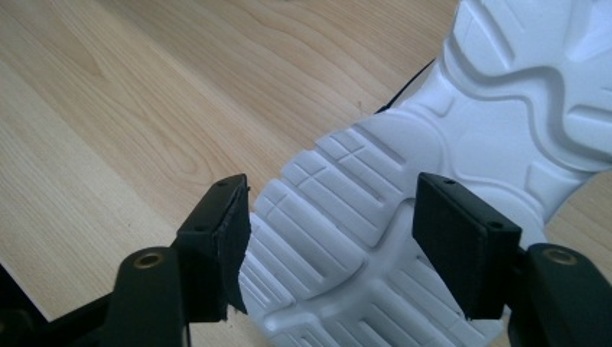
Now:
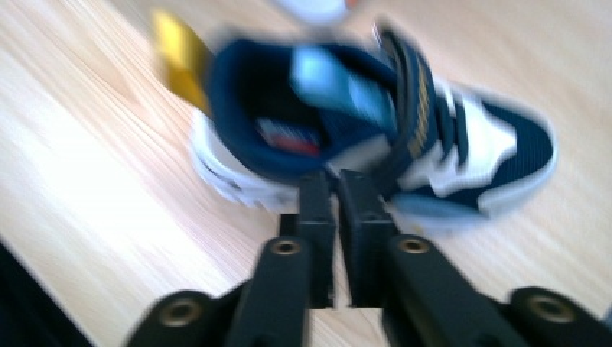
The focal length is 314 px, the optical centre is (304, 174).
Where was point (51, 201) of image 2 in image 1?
[16, 182]
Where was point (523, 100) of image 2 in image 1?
hidden
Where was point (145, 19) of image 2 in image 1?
[115, 0]
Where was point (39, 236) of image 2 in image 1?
[3, 218]
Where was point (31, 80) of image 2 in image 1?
[1, 65]
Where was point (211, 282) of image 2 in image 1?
hidden
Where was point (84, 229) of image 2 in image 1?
[49, 208]
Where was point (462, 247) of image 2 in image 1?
hidden
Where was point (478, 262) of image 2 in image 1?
hidden
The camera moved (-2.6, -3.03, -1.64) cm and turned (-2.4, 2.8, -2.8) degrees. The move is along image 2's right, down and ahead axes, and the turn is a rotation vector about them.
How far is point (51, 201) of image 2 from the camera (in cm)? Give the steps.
Match in image 1: (16, 182)
Lens distortion: small
With the camera's turn undone = (16, 182) rotated by (2.4, -2.8, 2.8) degrees = (-14, 154)
Shift in x = -14 - 51 = -65 px
Pixels from centre = -14 - 304 = -318 px
Depth = (focal length × move right - pixels from centre × move ahead) / shift = (314 × (-2.6) - (-318) × (-1.64)) / (-65) = (-816.4 - 521.52) / (-65) = -1337.92 / (-65) = 20.6 cm
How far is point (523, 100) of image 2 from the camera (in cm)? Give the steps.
Match in image 1: hidden, so can't triangulate
Depth ≈ 24.1 cm
